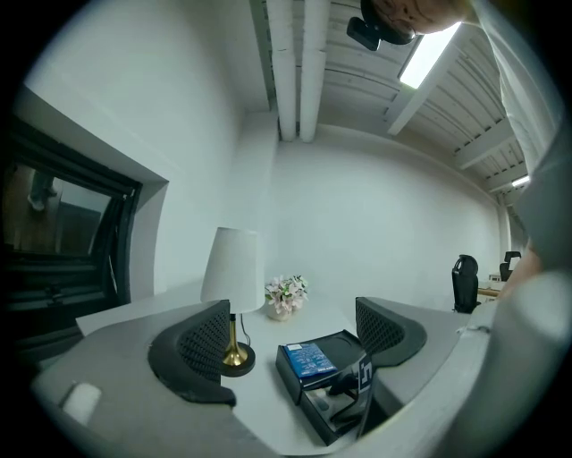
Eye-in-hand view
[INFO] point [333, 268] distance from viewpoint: 126.1 centimeters
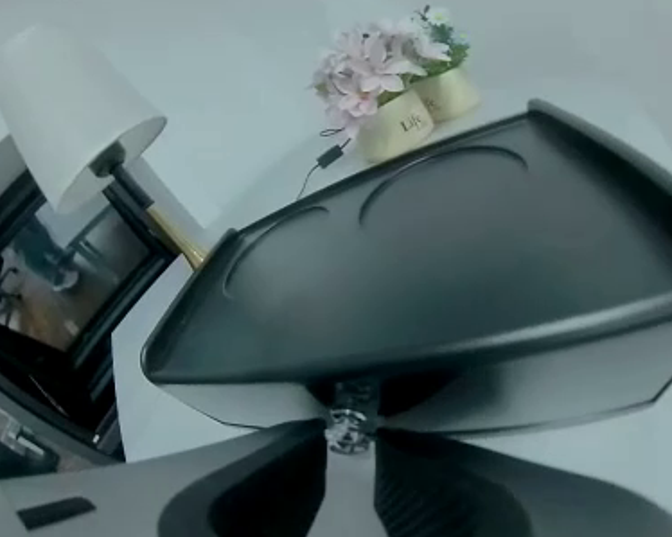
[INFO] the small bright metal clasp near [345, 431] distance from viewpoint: 10.0 centimeters
